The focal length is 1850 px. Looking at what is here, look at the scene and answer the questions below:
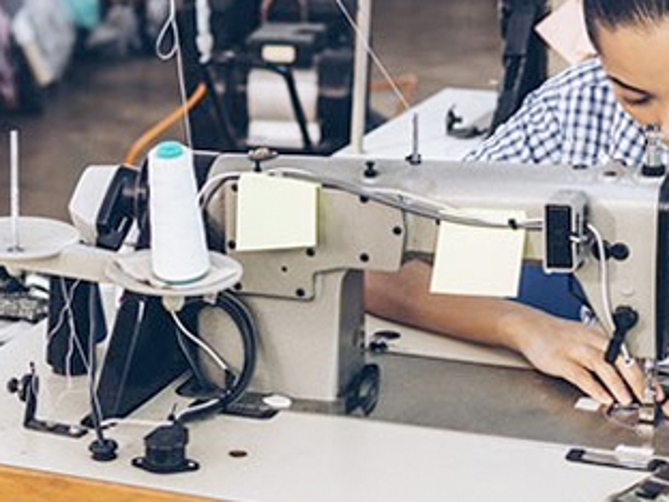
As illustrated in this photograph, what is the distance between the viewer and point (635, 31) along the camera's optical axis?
5.51 feet

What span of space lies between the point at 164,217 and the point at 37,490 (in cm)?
26

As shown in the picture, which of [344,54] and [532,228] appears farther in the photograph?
[344,54]

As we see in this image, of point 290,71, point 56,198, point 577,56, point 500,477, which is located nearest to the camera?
point 500,477

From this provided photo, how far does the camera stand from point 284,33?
3.90 metres

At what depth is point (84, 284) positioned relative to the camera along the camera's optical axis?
1785 mm

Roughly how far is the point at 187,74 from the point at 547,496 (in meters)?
2.31

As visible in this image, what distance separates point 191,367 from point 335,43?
7.77 ft

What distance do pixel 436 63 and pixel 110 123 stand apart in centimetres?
156

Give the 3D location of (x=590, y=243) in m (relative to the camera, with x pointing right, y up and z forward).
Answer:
(0.23, 0.01, 1.65)

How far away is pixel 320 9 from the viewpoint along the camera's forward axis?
4.19 m

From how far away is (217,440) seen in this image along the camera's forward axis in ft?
5.54

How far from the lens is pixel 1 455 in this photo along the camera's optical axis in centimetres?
165

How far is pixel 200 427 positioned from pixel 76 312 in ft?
0.60

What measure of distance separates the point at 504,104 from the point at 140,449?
1.43m

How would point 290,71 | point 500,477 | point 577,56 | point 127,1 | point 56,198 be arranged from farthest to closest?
point 127,1
point 56,198
point 290,71
point 577,56
point 500,477

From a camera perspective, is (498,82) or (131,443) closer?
(131,443)

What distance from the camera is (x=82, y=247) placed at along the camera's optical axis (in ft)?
5.45

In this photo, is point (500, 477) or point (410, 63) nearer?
point (500, 477)

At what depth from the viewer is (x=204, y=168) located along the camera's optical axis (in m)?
1.76

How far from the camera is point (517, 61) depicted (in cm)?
298

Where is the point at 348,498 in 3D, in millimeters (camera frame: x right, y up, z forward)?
(12, -207, 1548)

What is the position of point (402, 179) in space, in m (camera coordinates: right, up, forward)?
(0.06, 0.07, 1.71)
